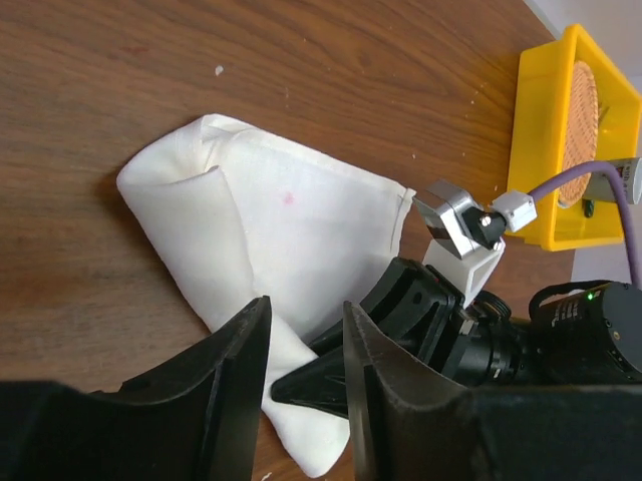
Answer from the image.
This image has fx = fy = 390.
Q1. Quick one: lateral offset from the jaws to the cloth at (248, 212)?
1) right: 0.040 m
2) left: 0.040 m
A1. 2

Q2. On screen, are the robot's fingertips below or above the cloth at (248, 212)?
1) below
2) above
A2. 1

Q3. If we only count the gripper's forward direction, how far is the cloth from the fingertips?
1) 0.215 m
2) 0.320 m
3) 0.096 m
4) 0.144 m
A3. 3

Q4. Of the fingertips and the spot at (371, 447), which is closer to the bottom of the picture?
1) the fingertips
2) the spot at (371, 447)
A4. 2

